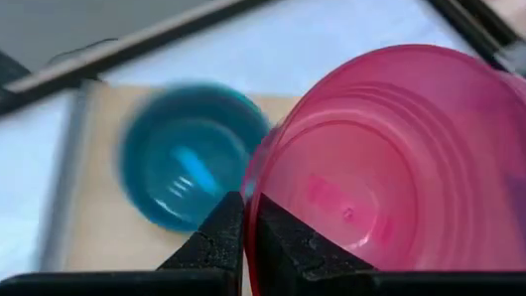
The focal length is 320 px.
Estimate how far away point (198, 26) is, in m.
0.529
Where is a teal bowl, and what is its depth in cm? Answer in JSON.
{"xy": [197, 131], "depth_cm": 27.9}
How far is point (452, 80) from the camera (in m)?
0.132
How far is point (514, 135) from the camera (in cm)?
13.6
